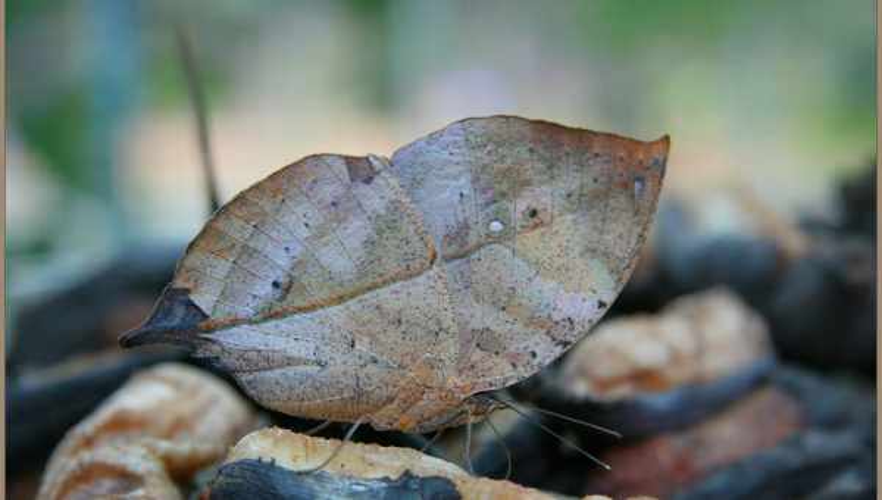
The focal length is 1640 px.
the point at (x=71, y=293)–the butterfly at (x=412, y=271) distance (cm): 12.3
the point at (x=835, y=331)–the point at (x=865, y=259) distance (cm): 1.5
the butterfly at (x=412, y=271) z distance from camera (cm): 21.1
the point at (x=71, y=293) range from camera (cm): 31.4
the point at (x=74, y=319) observed depth (cm): 31.0
depth reading for the point at (x=865, y=259) (cm): 30.8
the point at (x=835, y=331) camera range (cm): 30.5
